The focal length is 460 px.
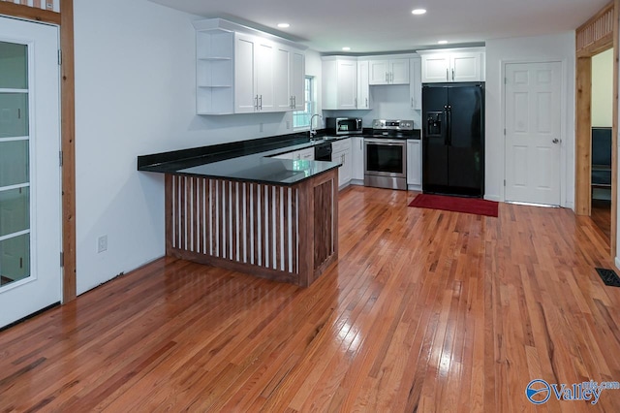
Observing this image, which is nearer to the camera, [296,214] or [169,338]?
[169,338]

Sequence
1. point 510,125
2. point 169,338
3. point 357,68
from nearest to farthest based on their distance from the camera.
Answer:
point 169,338 → point 510,125 → point 357,68

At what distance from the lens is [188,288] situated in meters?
3.68

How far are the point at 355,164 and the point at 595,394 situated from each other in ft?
20.0

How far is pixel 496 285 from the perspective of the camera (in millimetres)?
3695

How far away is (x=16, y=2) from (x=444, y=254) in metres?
3.94

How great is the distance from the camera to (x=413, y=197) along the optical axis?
720cm

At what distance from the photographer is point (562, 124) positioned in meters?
6.38

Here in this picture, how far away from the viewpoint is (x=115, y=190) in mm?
3828

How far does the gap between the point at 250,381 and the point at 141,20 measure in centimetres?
317

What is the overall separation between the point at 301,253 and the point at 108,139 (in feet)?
5.93

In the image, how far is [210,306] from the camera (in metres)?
3.33

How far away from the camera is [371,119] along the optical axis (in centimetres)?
832

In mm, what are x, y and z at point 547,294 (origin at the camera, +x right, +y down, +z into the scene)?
(1799, 663, 3482)

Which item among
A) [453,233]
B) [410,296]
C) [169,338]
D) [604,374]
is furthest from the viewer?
[453,233]

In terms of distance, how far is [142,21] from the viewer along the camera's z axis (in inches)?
157

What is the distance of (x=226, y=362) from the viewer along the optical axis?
2.58 meters

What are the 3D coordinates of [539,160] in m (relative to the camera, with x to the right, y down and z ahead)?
(3.29, -0.66, 6.62)

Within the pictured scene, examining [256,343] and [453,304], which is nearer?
[256,343]

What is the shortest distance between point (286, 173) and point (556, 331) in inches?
86.2

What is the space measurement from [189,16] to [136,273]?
2.55 metres

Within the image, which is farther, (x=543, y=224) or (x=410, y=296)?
(x=543, y=224)

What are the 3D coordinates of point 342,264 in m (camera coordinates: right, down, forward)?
(0.30, 0.53, 4.23)
